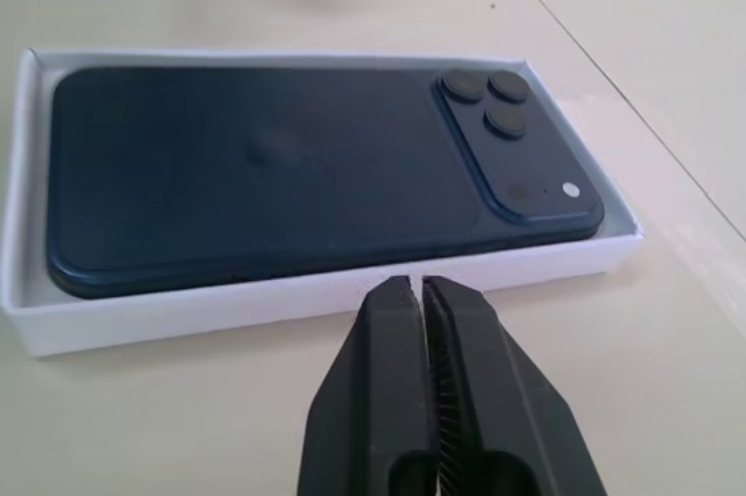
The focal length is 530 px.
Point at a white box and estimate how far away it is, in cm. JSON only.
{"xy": [53, 321], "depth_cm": 11.4}
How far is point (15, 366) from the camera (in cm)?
12.1
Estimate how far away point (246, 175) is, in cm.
13.8
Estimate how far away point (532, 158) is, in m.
0.173
